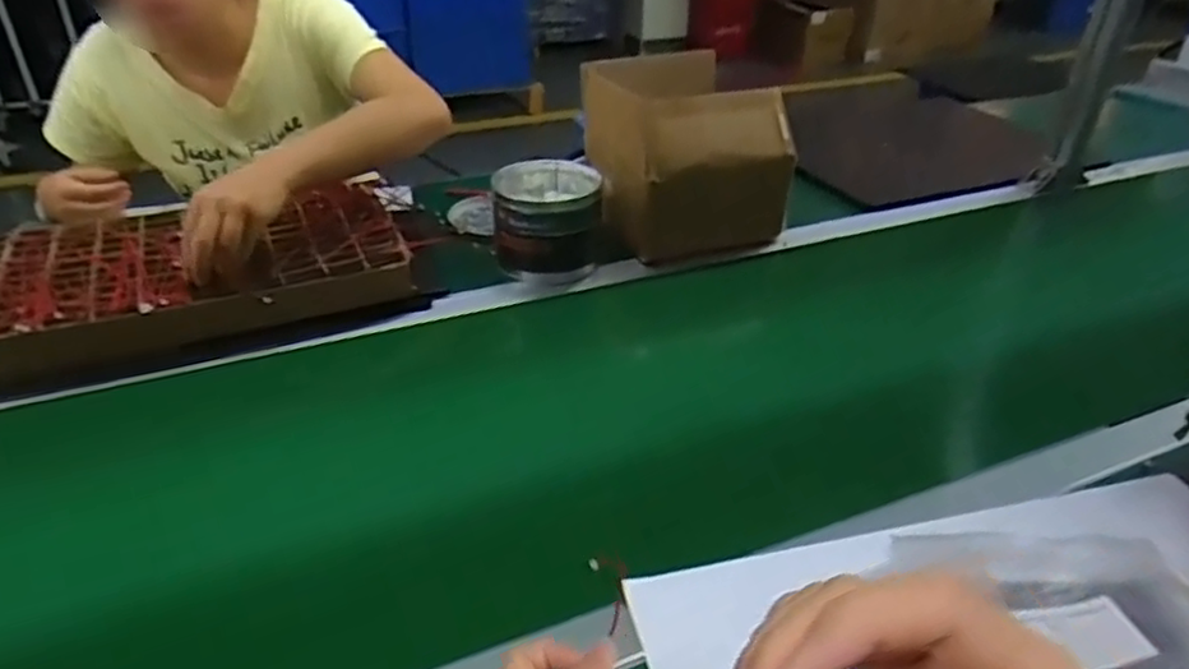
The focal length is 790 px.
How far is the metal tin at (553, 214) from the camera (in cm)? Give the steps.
Endpoints: (546, 158), (546, 285)
Actual size ≈ 14.8 cm
Size in the image = 285 - 158 = 127 px
Distance = focal length · actual size / size in the image = 790 · 14.8 / 127 = 92.1 cm
